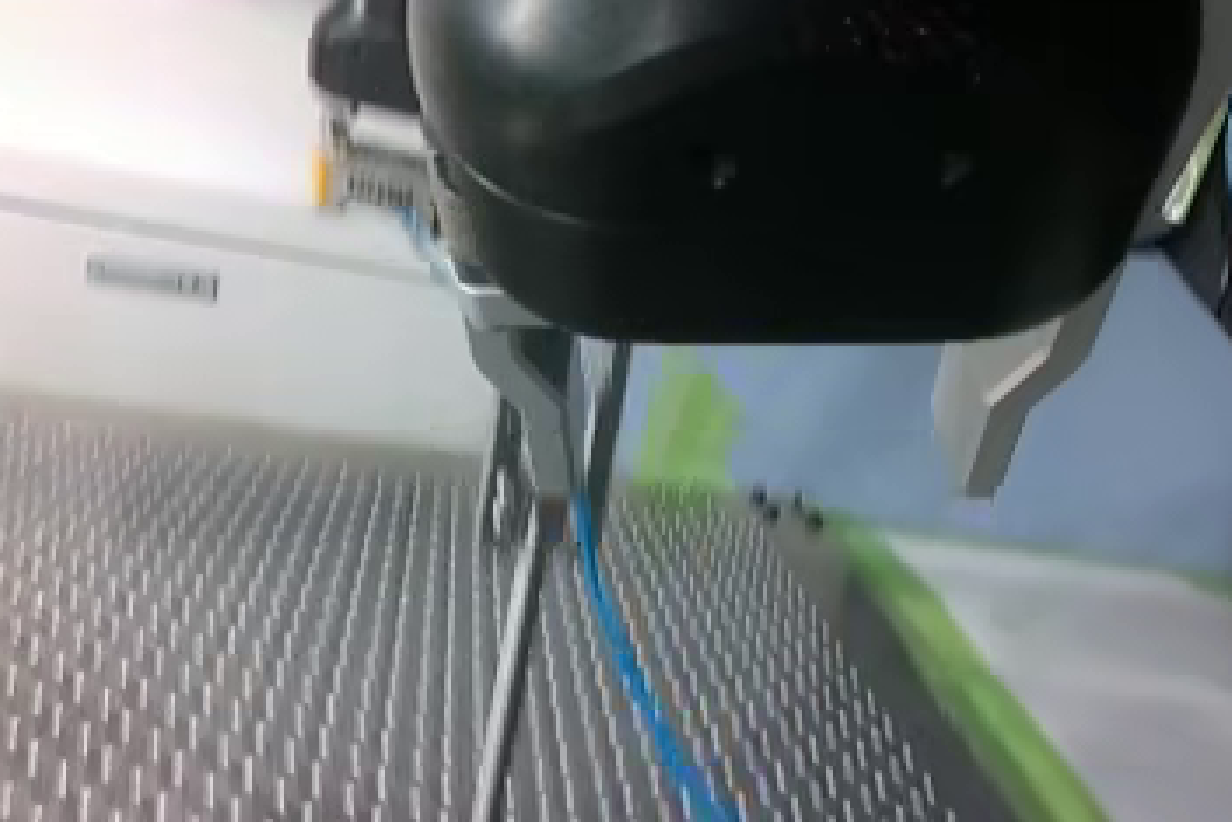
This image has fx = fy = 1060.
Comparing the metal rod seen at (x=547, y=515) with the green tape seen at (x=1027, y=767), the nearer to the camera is the metal rod.
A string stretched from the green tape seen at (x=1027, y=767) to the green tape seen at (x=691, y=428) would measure 35 centimetres.
